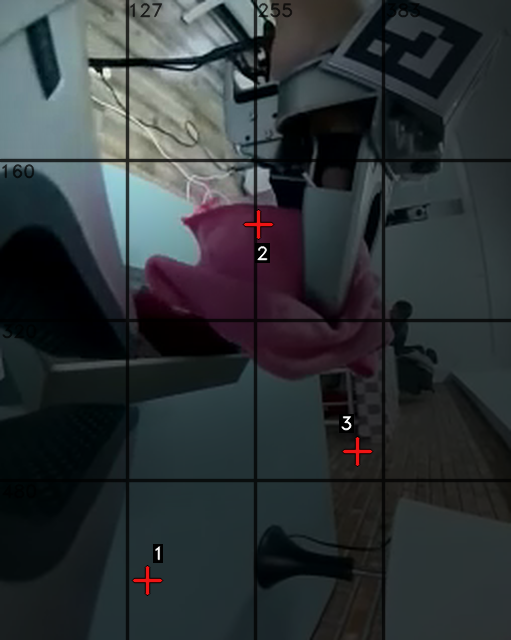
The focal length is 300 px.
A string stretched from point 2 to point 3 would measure one hundred sixty-seven centimetres.
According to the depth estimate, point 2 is nineteen centimetres from the camera.
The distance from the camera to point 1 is twenty-one centimetres.
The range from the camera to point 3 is one hundred fifty-four centimetres.
